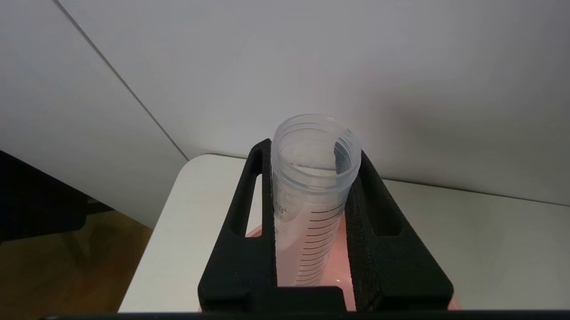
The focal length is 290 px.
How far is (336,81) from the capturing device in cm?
17.9

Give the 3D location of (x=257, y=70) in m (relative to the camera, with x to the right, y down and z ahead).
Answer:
(-0.016, -0.056, 0.185)

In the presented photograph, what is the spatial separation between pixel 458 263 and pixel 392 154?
0.103 metres

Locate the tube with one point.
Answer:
[311, 196]

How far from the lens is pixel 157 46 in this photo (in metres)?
0.185

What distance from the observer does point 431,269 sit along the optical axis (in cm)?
6.8

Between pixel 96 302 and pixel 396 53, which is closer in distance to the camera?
pixel 396 53

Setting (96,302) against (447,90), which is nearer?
(447,90)

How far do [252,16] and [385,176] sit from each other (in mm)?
190

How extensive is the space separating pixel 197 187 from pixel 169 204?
0.110 feet

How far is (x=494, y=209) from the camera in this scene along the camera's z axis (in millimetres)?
246

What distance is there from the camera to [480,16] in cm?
12.5

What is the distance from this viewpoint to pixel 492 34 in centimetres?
13.1

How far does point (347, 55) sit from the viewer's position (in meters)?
0.159

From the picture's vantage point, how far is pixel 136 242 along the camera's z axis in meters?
1.083

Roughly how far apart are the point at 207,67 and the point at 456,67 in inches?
5.85

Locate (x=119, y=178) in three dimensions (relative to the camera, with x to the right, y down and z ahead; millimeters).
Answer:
(-277, 35, 487)

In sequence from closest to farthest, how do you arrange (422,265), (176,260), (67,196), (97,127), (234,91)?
(422,265) < (234,91) < (176,260) < (97,127) < (67,196)
